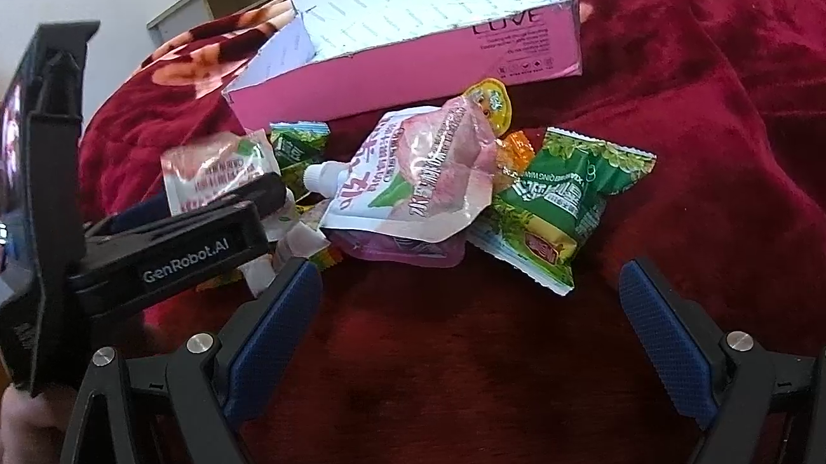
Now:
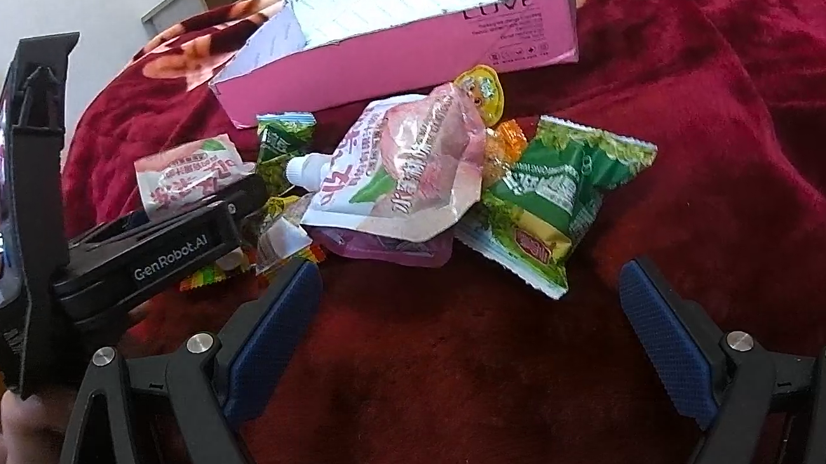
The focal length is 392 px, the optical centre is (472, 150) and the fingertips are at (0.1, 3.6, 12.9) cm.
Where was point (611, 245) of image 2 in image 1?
[613, 248]
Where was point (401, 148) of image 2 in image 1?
[417, 156]
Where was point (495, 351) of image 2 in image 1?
[506, 348]
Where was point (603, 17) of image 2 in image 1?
[605, 31]
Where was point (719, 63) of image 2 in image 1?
[716, 76]
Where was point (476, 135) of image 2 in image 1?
[487, 145]
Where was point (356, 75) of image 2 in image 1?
[367, 87]
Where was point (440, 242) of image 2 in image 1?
[452, 244]
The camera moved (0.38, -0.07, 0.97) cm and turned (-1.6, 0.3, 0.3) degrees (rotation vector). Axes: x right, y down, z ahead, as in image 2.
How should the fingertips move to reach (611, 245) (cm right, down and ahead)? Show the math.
Match in image 1: (613, 248)
Lens distortion: small
Corrected for the turn = (613, 248) rotated by (1.6, -0.3, -0.3) degrees = (610, 236)
Parallax in y = 236 - 245 = -9 px, too small to triangulate
Estimated depth ≈ 12.7 cm
Right of the camera ≈ 4.8 cm
Down from the camera ≈ 3.3 cm
From the fingertips = (right, down, depth) - fingertips = (4.8, 3.3, 12.7) - (0.1, 3.6, 12.9) = (4.7, -0.3, -0.2) cm
Is that point where the fingertips would close? maybe
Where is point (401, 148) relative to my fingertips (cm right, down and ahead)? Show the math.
Match in image 1: (417, 156)
Lens distortion: small
Corrected for the turn = (417, 156) rotated by (1.6, -0.3, -0.3) degrees = (415, 145)
Parallax in x = 415 - 401 = 14 px
Pixels from centre = 415 - 472 = -57 px
Depth = (focal length * move right - pixels from centre * move ahead) / parallax = (392 * 0.38 - (-57) * 0.97) / 14 = (148.96 - (-55.29)) / 14 = 204.25 / 14 = 14.6 cm
Right of the camera = (x - centre x) * depth / focal length = (401 - 472) * 14.6 / 392 = -2.6 cm
Down from the camera = (y - centre y) * depth / focal length = (148 - 150) * 14.6 / 392 = -0.1 cm
From the fingertips = (right, down, depth) - fingertips = (-2.6, -0.1, 14.6) - (0.1, 3.6, 12.9) = (-2.7, -3.7, 1.7) cm
Is that point where the fingertips would close? no
